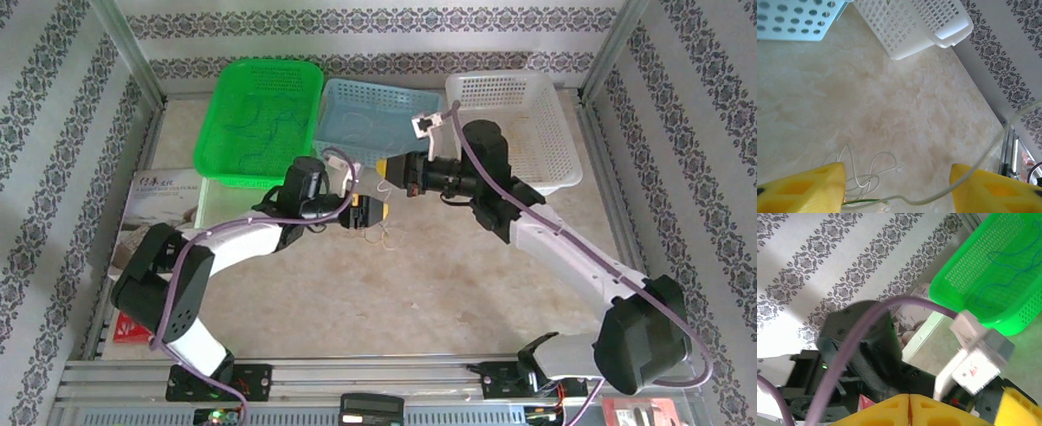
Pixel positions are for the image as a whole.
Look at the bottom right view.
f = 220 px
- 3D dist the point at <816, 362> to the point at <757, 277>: 0.477 m
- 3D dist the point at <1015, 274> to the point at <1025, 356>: 0.212 m
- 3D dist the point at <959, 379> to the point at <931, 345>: 0.385 m
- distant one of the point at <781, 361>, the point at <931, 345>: The point at <931, 345>
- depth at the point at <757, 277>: 0.593 m
